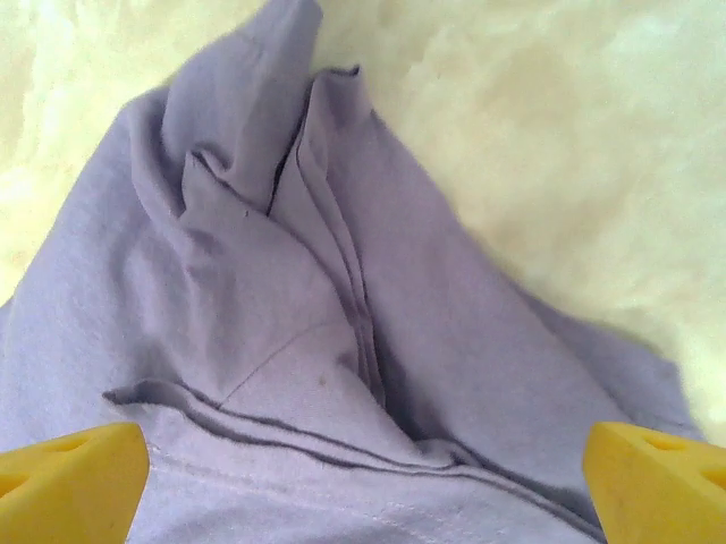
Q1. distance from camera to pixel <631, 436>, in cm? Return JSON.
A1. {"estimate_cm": 8.1}

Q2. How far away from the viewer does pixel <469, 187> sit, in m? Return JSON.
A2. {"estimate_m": 0.146}

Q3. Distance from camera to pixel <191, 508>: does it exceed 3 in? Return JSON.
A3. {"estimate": true}

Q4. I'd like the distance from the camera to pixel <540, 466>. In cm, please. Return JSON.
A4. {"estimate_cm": 12.7}

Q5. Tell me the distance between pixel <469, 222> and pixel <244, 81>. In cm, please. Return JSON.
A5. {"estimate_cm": 8.5}

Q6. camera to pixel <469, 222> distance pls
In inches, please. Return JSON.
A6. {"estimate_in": 5.8}

